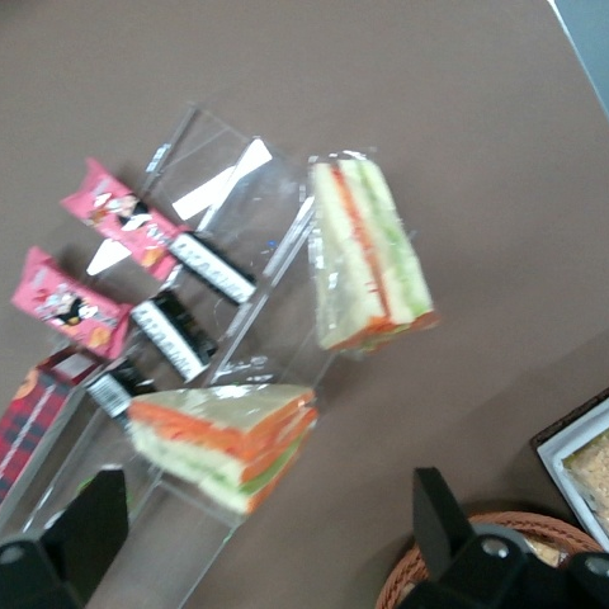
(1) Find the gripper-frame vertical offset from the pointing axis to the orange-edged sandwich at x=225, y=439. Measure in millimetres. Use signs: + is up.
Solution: -53
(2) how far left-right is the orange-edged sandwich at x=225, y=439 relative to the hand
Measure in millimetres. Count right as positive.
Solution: -42
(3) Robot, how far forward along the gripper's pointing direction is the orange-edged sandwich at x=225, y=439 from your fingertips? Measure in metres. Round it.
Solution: 0.15
